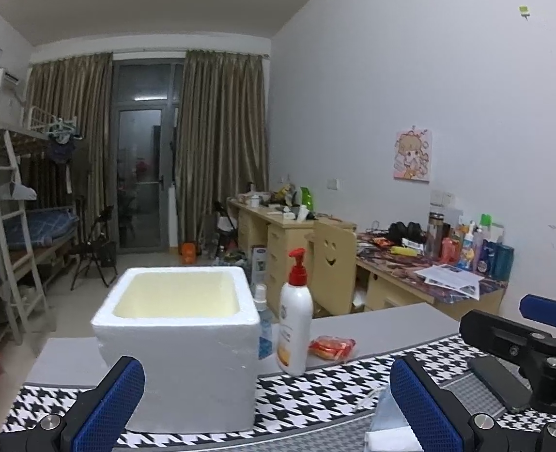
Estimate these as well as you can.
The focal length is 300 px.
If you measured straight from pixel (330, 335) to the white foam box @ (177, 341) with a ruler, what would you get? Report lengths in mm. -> 376 mm
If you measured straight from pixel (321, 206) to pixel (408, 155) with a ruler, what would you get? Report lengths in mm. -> 1120 mm
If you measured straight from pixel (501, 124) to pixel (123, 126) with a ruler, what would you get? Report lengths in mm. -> 3937 mm
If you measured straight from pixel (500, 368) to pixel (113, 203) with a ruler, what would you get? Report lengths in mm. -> 4026 mm
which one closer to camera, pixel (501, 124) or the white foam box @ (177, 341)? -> the white foam box @ (177, 341)
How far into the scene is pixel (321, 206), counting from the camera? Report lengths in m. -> 2.654 m
